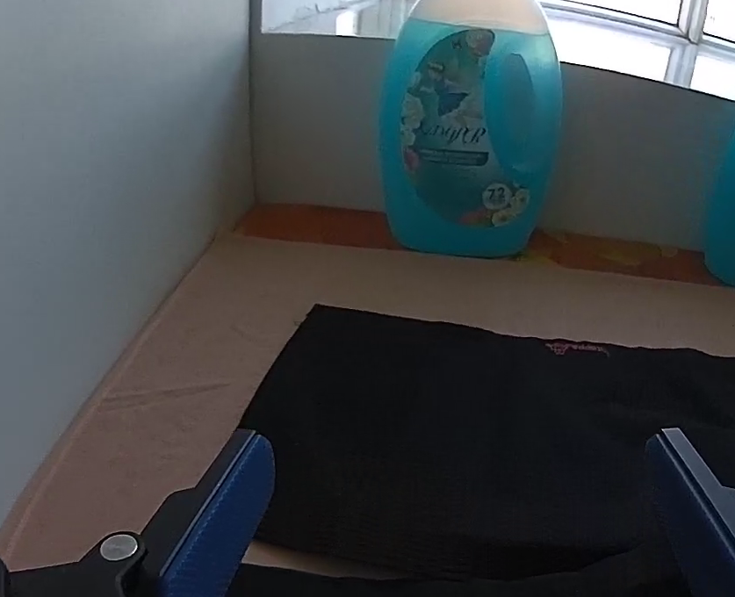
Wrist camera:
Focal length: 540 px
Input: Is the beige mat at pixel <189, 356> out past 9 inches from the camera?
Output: Yes
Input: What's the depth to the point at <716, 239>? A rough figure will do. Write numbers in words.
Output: Eighteen inches
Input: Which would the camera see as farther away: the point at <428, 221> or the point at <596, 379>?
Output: The point at <428, 221>
